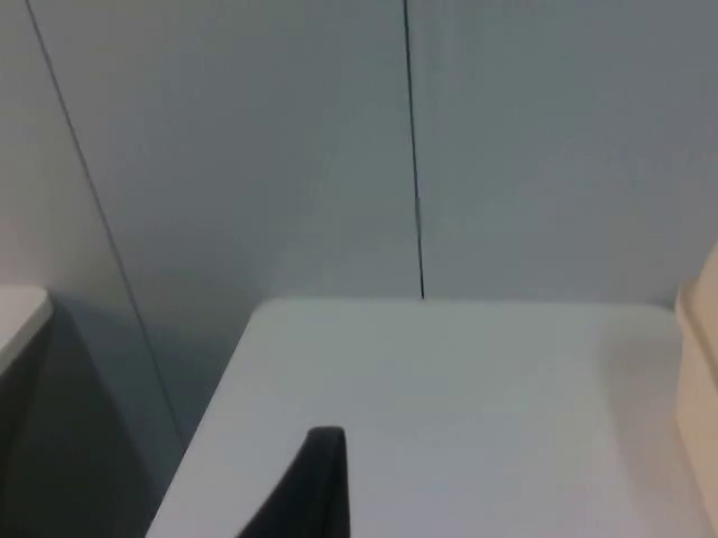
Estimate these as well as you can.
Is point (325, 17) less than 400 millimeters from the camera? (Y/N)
N
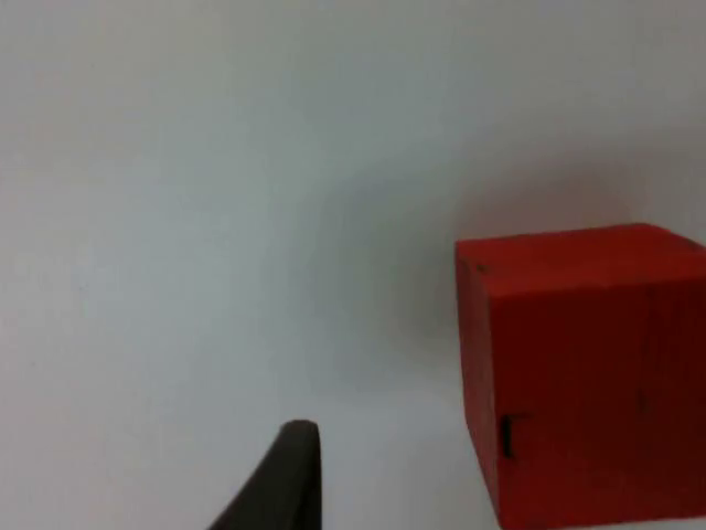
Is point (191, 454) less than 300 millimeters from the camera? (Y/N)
Y
